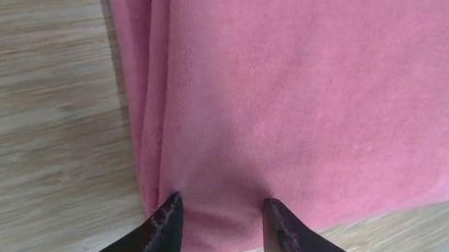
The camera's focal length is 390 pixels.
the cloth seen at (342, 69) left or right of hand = right
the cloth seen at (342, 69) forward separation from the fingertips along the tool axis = 1.9 inches
